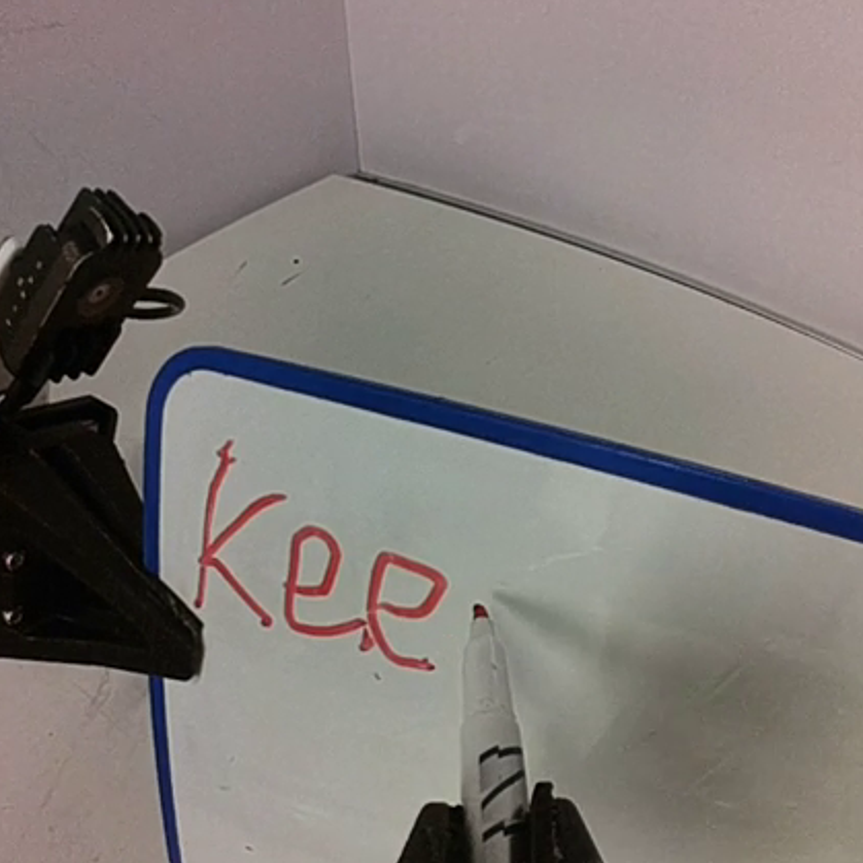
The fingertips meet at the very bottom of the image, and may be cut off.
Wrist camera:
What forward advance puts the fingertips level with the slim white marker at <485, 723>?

~2 cm.

